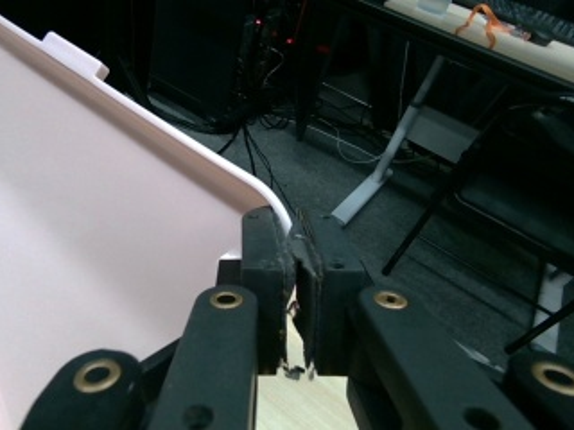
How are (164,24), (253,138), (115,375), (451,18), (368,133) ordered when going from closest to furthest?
(115,375)
(451,18)
(164,24)
(253,138)
(368,133)

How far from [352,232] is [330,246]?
1400 millimetres

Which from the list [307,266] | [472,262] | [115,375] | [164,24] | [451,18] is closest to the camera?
[115,375]

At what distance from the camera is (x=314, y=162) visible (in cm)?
173.8

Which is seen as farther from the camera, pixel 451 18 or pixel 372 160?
pixel 372 160

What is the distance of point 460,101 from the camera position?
4.755 feet

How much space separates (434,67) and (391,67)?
47.9 cm

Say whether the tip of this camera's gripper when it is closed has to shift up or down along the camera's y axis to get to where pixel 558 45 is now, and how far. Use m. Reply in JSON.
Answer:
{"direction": "up", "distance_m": 0.431}

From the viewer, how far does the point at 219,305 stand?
0.226 feet

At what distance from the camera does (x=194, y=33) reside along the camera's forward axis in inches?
55.99

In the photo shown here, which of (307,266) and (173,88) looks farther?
(173,88)

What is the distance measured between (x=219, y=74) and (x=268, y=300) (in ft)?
5.158

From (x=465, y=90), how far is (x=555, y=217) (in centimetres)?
59.7

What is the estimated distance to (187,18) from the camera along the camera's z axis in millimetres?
1387

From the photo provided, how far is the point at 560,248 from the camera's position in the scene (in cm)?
99.3

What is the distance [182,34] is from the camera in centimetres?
143.3

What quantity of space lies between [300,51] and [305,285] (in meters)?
1.939

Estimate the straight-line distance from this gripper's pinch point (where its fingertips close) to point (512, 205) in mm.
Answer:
1088

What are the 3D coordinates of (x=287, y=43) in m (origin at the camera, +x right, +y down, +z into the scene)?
(0.001, -0.814, 1.854)

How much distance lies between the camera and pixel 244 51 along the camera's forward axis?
5.071 ft

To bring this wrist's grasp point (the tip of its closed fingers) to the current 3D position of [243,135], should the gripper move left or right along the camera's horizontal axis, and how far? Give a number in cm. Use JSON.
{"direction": "left", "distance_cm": 19.8}

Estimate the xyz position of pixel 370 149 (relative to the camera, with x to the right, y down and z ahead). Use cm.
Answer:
(39.2, -31.2, 190.3)

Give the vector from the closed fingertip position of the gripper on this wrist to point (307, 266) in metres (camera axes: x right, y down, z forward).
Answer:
(0.006, 0.005, -0.026)

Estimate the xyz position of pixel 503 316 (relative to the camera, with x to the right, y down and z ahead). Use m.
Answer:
(0.713, 0.337, 1.362)

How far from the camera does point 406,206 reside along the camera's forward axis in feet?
5.479

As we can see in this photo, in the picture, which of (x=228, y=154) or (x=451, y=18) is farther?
(x=228, y=154)

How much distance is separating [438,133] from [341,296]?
1554mm
